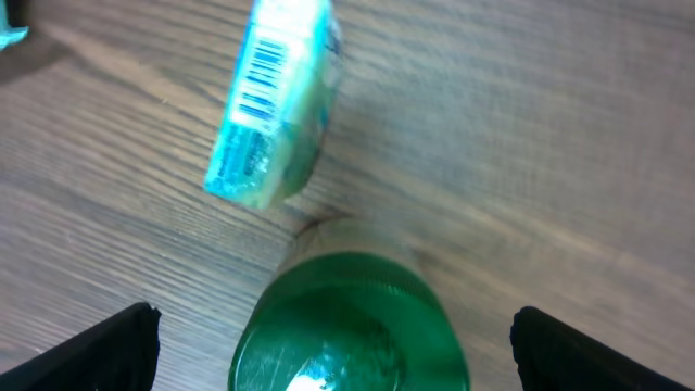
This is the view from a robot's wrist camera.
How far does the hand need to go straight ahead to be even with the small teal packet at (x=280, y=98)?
4.5 centimeters
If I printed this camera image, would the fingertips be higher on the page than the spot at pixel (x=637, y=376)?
yes
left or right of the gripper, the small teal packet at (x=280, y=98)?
left
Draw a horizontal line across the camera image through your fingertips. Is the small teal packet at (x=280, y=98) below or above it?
above
